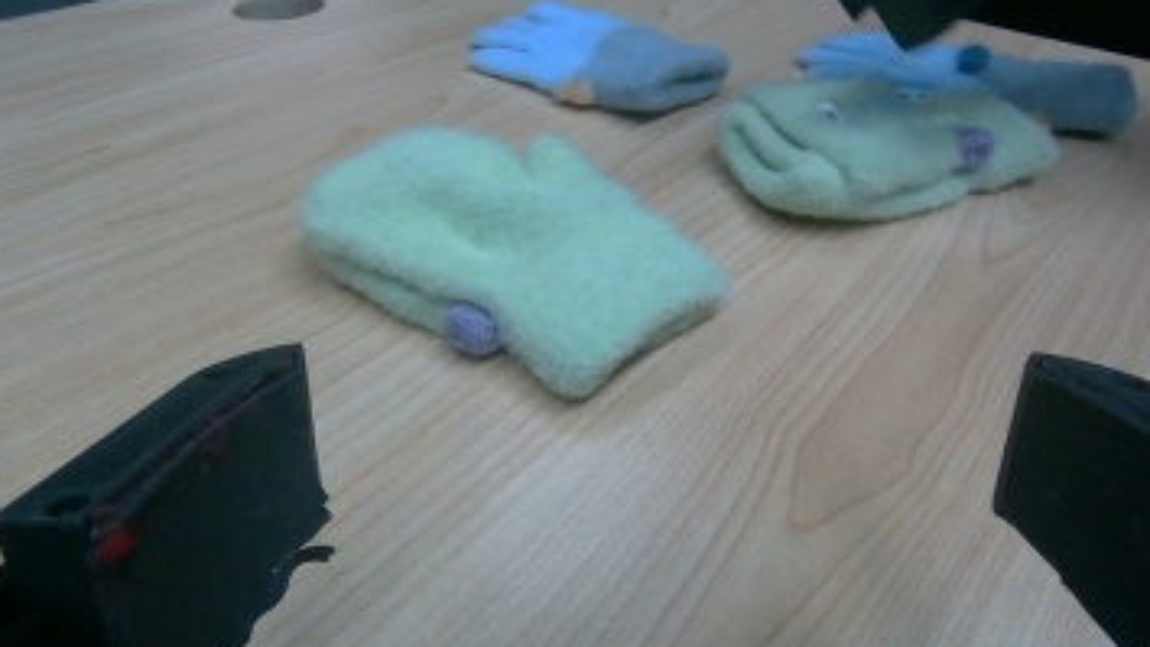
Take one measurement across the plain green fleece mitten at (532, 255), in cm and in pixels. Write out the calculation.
True span: about 11.0 cm
Edge pixels: (345, 162), (682, 331)
Span in the image = sqrt((682 - 345)^2 + (331 - 162)^2) = 377 px
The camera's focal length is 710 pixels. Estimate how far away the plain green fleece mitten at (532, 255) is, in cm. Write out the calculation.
Depth = focal length * true span / span in the image = 710 * 11.0 / 377 = 20.7 cm
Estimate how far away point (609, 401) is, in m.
0.173
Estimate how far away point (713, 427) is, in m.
0.167
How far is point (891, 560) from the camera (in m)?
0.141
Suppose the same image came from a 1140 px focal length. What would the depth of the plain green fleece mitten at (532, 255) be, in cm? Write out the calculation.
Depth = focal length * true span / span in the image = 1140 * 11.0 / 377 = 33.3 cm
